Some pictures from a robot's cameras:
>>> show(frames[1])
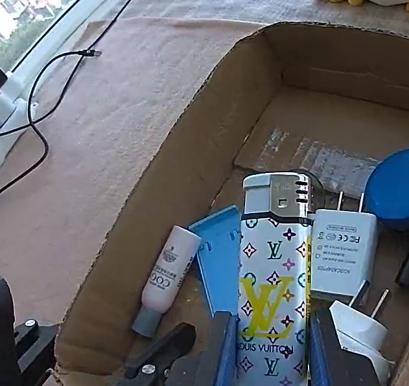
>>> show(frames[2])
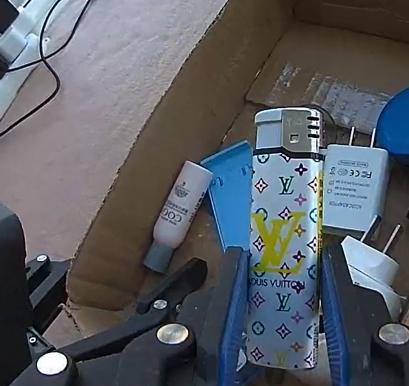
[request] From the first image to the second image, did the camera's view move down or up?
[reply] down
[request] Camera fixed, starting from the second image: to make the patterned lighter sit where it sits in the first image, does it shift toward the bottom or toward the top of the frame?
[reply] toward the bottom
